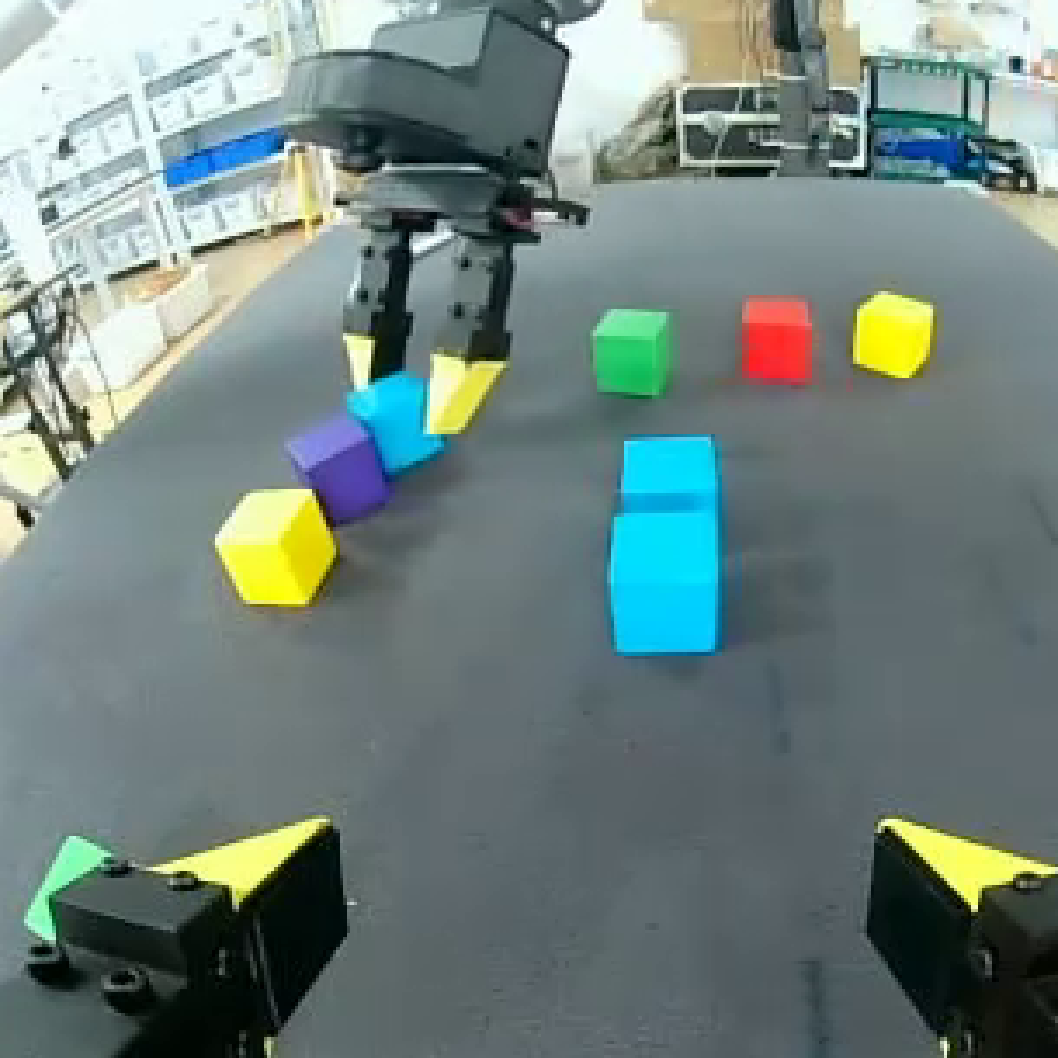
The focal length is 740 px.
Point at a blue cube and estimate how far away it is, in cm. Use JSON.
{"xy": [660, 549], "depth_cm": 20.6}
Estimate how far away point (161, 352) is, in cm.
251.0
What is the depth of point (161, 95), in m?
3.070
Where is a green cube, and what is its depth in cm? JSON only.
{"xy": [629, 338], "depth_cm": 31.5}
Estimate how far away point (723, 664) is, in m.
0.213
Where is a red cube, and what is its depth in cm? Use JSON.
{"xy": [775, 324], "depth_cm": 31.7}
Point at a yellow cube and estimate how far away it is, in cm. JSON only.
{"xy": [275, 546], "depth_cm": 22.6}
